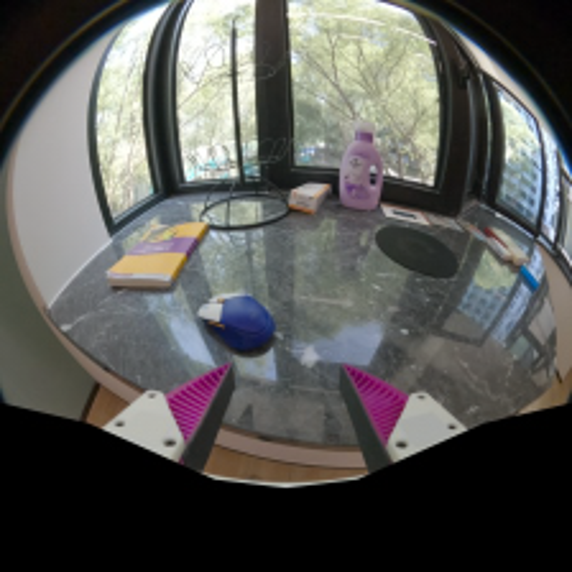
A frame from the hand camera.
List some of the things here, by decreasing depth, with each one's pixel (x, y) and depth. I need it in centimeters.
- black wire stand: [254, 200], 68.4 cm
- white card: [397, 213], 60.9 cm
- purple detergent bottle: [356, 192], 58.1 cm
- small white orange box: [307, 197], 55.5 cm
- black round mat: [412, 248], 44.6 cm
- yellow and purple book: [157, 259], 39.9 cm
- blue computer mouse: [241, 323], 25.7 cm

